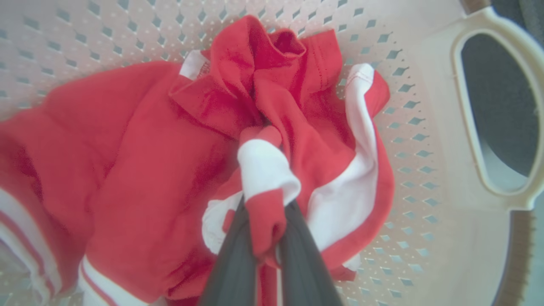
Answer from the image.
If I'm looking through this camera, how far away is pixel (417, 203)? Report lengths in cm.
14.8 centimeters.
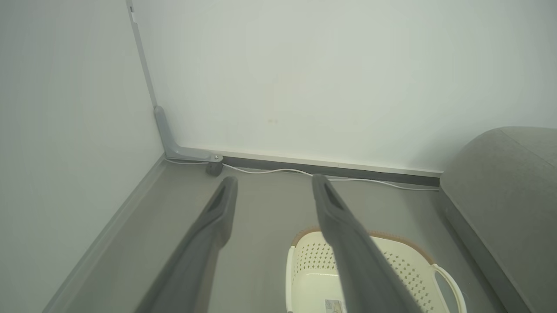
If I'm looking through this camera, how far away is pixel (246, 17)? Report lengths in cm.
53.5 centimeters.
